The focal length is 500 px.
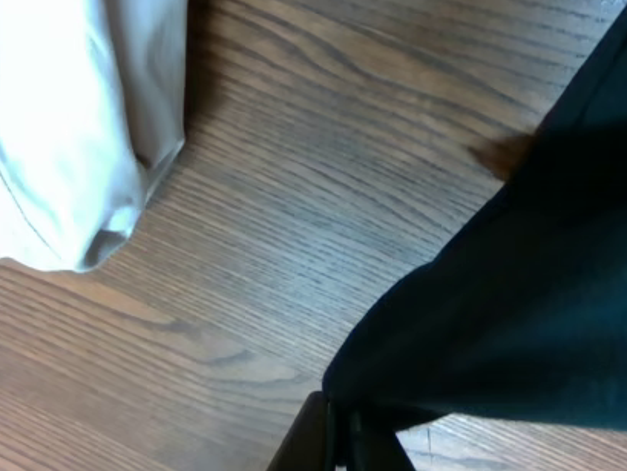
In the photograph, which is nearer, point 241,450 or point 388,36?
point 388,36

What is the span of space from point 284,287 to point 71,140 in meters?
0.12

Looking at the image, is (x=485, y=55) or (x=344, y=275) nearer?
(x=485, y=55)

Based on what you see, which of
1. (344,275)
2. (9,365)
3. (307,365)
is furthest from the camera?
(9,365)

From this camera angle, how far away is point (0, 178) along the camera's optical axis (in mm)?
149

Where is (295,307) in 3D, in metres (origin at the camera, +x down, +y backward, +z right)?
(0.034, -0.236, -0.008)

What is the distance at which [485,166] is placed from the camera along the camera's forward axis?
0.18 m

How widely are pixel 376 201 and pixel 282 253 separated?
51mm

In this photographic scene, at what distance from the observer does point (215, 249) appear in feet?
0.77

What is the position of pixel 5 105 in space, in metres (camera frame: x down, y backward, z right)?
(-0.035, -0.138, -0.082)

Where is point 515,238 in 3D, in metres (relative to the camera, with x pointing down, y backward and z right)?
(0.001, -0.183, 0.076)

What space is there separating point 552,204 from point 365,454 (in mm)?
142

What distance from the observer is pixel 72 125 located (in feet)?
0.46

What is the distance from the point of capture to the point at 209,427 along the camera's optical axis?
0.958ft

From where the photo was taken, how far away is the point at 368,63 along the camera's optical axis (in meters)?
0.18

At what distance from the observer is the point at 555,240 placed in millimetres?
177

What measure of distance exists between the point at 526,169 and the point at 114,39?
0.459 ft

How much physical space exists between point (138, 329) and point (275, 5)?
0.18 m

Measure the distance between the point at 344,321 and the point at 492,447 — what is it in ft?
0.32

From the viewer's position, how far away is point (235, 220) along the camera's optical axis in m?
0.23

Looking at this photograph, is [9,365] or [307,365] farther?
[9,365]

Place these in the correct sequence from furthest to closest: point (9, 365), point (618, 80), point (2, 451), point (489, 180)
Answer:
point (2, 451) > point (9, 365) > point (489, 180) > point (618, 80)

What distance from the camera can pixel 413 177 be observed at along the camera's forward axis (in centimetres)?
19.2
